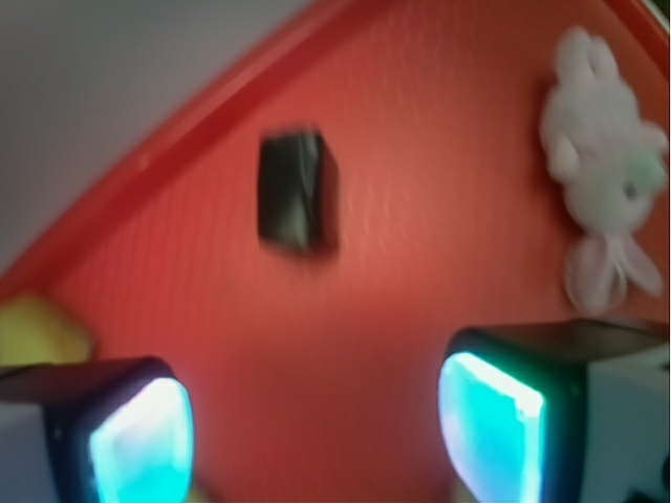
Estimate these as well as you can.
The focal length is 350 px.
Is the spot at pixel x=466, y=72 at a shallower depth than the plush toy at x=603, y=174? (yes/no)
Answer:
No
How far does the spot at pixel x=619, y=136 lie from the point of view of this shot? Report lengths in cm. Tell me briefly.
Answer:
The camera is 12.0 cm from the spot at pixel x=619, y=136.
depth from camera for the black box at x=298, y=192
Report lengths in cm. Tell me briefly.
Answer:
It's roughly 11.1 cm from the lens.
